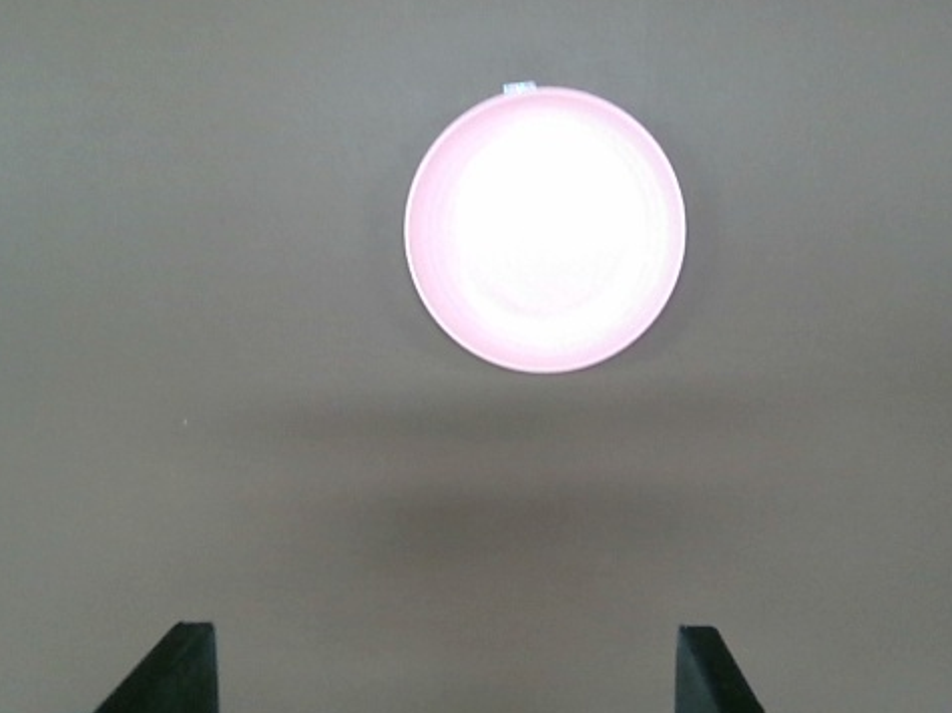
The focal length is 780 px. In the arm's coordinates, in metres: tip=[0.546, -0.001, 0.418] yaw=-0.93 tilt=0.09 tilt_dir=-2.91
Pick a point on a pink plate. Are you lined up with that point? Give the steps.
Pink plate: pixel (543, 229)
Where the gripper would land: (505, 335)
Offset right in the picture ≈ 0.030 m
Offset up in the picture ≈ 0.076 m
Picture right, in the arm's axes = (cos(yaw), sin(yaw)) = (cos(-0.93), sin(-0.93)) = (0.598, -0.802)
Picture up, in the arm's axes = (-sin(yaw), cos(yaw)) = (0.802, 0.598)
Move = offset right × picture right + offset up × picture up = 0.030 × (0.598, -0.802) + 0.076 × (0.802, 0.598) = (0.079, 0.021) m
Target = tip + move = (0.546, -0.001) + (0.079, 0.021) = (0.625, 0.020) m
Length of the move = √(0.079² + 0.021²) = 0.082 m
Lined up (within 0.02 m)? 0.082 ≥ 0.02, so no
